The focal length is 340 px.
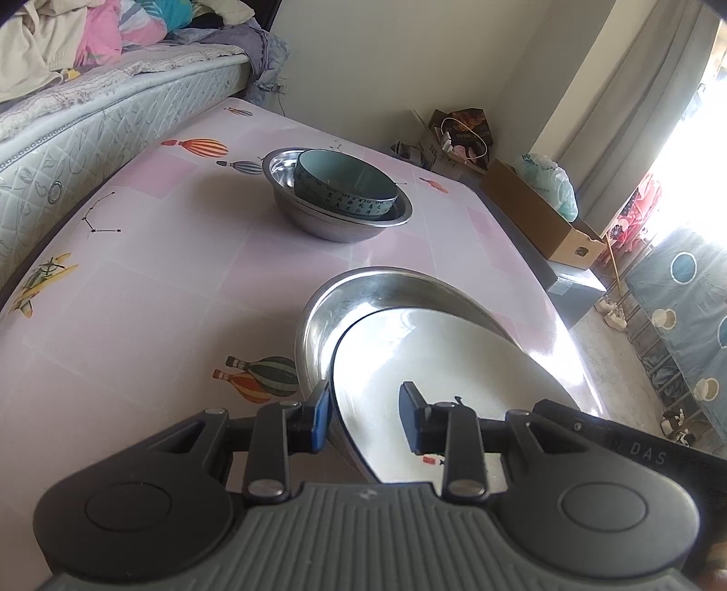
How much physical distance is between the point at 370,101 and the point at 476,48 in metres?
0.71

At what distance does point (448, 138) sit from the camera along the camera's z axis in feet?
4.83

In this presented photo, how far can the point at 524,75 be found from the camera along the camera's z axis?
1349 millimetres

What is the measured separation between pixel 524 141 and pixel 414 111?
2.248ft

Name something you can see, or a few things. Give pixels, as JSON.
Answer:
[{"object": "teal bowl", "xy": [350, 181]}]

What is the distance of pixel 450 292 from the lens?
0.935 ft

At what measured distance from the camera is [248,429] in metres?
0.09

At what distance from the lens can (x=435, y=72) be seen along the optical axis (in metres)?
1.52

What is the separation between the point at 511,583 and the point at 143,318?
0.24 metres

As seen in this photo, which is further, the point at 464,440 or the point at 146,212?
the point at 146,212

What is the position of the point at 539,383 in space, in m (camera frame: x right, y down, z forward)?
(0.119, 0.050, 0.208)

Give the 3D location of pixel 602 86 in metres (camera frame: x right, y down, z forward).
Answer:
(1.081, -1.027, 1.005)

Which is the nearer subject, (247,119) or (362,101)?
(247,119)

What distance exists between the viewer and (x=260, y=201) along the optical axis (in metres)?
0.35

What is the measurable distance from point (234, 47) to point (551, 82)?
1427mm

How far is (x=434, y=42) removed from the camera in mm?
1396

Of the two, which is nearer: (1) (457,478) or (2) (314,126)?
(1) (457,478)

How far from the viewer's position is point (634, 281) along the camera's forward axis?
6.153ft
